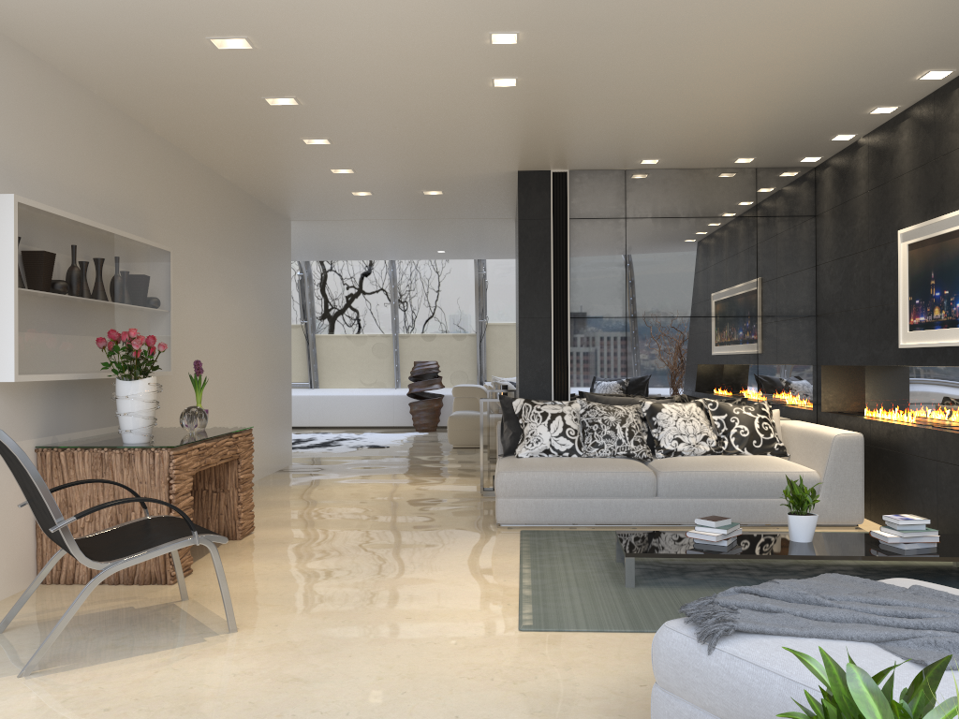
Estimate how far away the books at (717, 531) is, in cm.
463.2
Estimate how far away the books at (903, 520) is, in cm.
453.0
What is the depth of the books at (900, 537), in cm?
452.3
